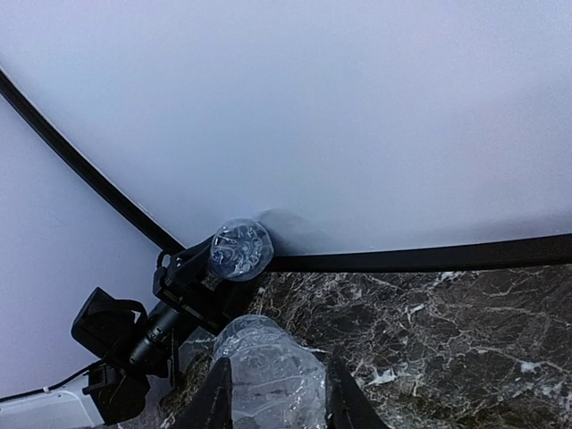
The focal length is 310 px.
- In this photo, does the surface at (328, 357) lie less than 40 cm from the point the shot was taken from? (Y/N)
- Y
- How far is the surface at (286, 121) located from the surface at (361, 45)? In cm, please.
- 8.8 cm
- Which one is more in the foreground, the surface at (273, 204) or the surface at (286, 121)?
- the surface at (286, 121)
- Tell me the distance from the viewpoint to the surface at (255, 206). In cm, please.
- 34.9 cm
